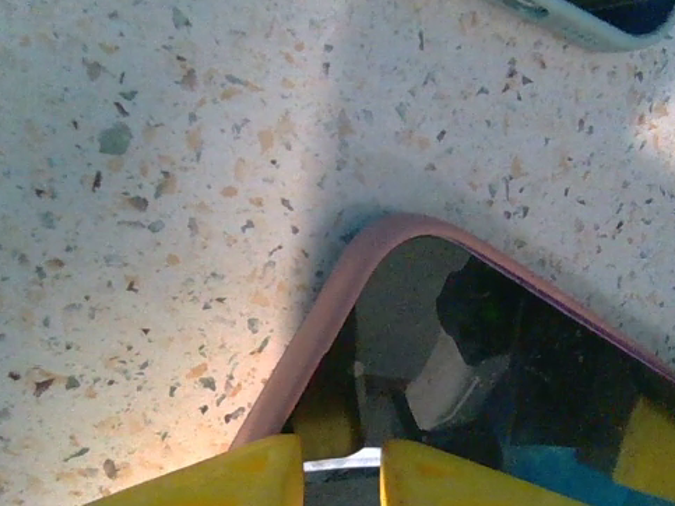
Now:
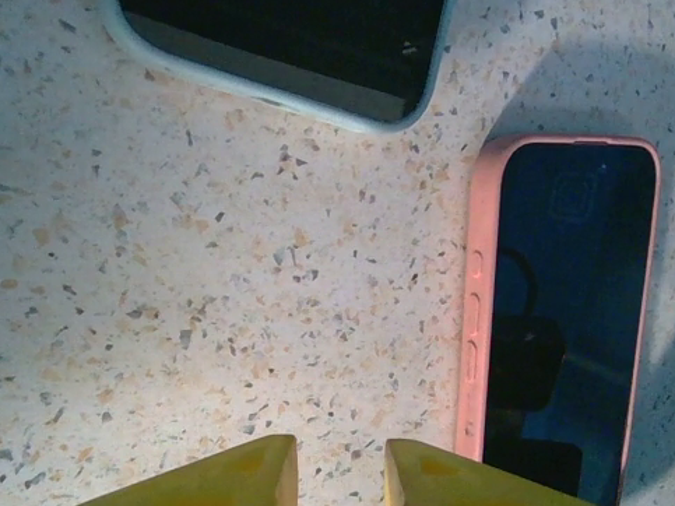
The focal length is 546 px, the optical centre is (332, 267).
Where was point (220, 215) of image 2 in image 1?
[441, 134]
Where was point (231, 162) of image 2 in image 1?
[458, 73]
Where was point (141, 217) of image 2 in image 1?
[365, 127]
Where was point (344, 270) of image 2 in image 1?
[554, 209]
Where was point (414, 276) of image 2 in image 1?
[619, 223]
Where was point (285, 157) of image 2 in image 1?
[512, 72]
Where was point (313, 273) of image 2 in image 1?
[524, 210]
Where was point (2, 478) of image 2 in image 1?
[203, 409]
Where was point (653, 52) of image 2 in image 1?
out of view
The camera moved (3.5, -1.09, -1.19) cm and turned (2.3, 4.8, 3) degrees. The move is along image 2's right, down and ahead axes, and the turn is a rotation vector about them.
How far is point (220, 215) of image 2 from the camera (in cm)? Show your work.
Match in image 1: (441, 134)
Lens distortion: small
With the camera's turn undone = (441, 134) rotated by (-2.3, -4.8, -3) degrees = (387, 154)
Parallax in x = 387 − 220 = 167 px
Pixels from centre = 387 − 332 = 55 px
Depth = (focal length × move right − pixels from centre × move ahead) / parallax = (546 × 3.5 − 55 × (-1.19)) / 167 = (1911 − (-65.45)) / 167 = 1976.45 / 167 = 11.8 cm
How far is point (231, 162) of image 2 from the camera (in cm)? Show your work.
Match in image 1: (458, 73)
Lens distortion: small
With the camera's turn undone = (458, 73) rotated by (-2.3, -4.8, -3) degrees = (400, 95)
Parallax in x = 400 − 231 = 169 px
Pixels from centre = 400 − 332 = 68 px
Depth = (focal length × move right − pixels from centre × move ahead) / parallax = (546 × 3.5 − 68 × (-1.19)) / 169 = (1911 − (-80.92)) / 169 = 1991.92 / 169 = 11.8 cm
